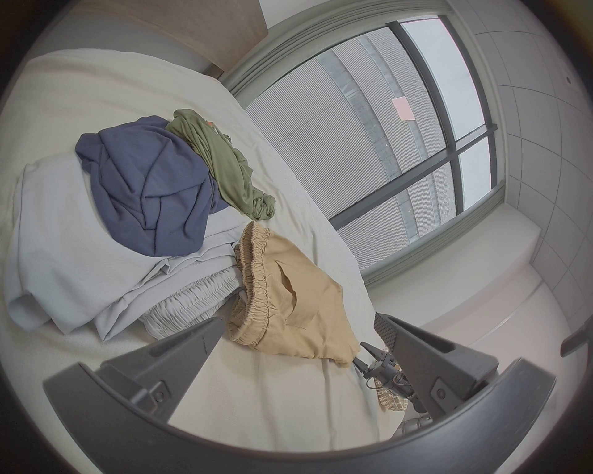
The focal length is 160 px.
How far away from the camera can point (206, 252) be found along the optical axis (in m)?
0.176

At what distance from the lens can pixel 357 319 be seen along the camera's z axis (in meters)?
0.620

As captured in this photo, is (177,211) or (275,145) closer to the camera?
(177,211)

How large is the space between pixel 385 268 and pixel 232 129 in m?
2.115

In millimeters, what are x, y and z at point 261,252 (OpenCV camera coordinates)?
(-45, 20, 207)

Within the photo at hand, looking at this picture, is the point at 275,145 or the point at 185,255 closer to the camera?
the point at 185,255

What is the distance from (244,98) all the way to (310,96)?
1.833 feet

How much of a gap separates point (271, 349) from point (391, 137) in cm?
178.4

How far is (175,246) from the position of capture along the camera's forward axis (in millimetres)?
146

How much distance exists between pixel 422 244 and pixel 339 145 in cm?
156.5

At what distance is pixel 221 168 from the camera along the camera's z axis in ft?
0.818

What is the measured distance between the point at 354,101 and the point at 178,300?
1.674 meters

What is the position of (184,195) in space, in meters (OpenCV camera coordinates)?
(-0.149, -0.057, 0.185)

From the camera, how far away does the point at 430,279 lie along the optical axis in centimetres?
159.6

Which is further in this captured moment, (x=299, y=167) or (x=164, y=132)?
(x=299, y=167)

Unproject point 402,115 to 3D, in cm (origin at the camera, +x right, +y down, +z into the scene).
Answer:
(100.2, -114.4, 109.1)

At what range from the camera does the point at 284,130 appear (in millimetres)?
1230

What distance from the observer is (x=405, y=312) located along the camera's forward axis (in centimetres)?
158.9

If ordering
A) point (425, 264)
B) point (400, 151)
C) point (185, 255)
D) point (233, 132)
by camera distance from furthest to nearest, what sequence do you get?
point (425, 264) > point (400, 151) > point (233, 132) > point (185, 255)

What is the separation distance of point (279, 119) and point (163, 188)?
1396 millimetres

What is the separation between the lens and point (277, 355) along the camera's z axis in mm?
207

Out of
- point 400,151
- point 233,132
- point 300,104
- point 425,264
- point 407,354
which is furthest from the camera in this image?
point 425,264

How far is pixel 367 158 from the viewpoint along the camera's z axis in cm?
135.7
